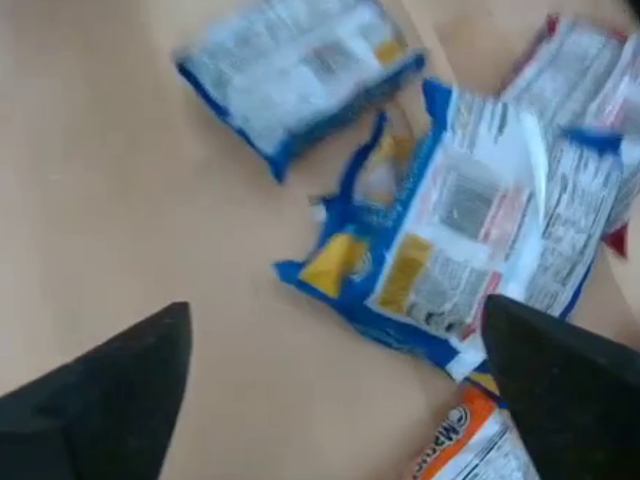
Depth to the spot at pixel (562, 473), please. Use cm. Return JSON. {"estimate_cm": 8.2}
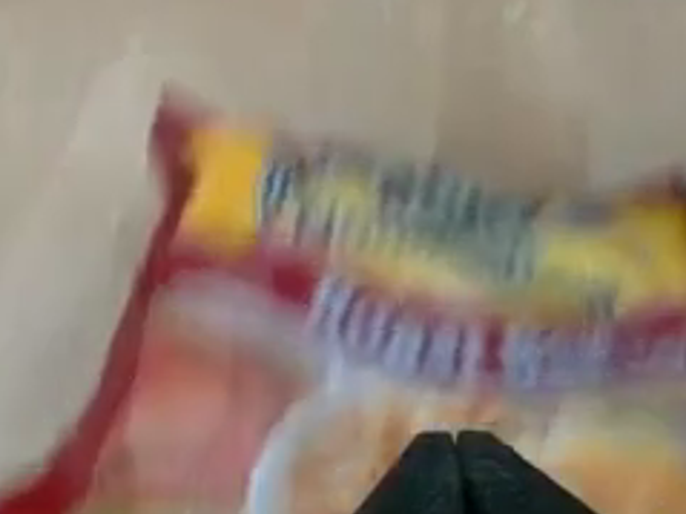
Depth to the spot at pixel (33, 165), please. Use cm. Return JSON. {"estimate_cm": 22.6}
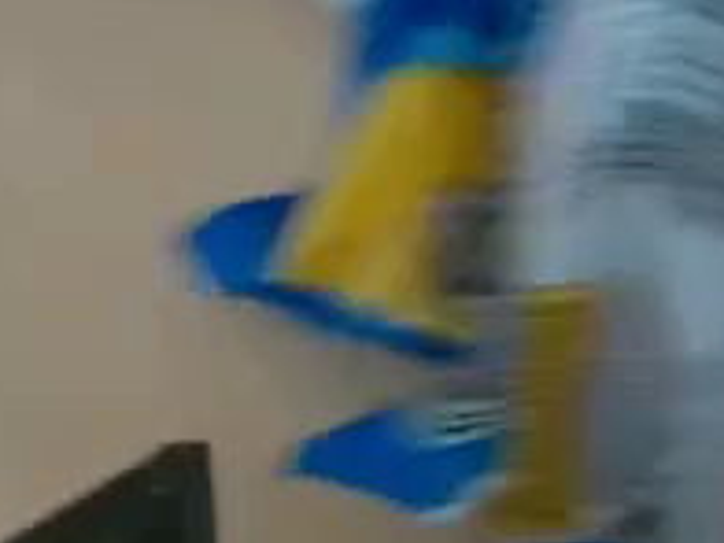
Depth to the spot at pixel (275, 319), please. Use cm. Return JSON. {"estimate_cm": 18.1}
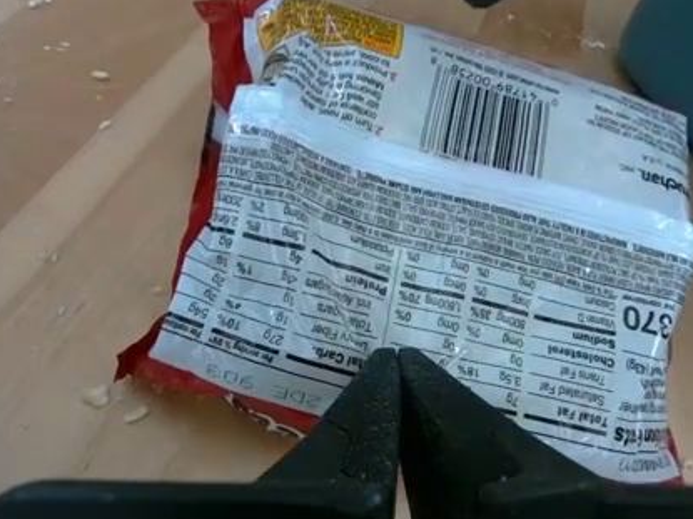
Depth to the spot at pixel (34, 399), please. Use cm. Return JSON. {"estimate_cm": 10.8}
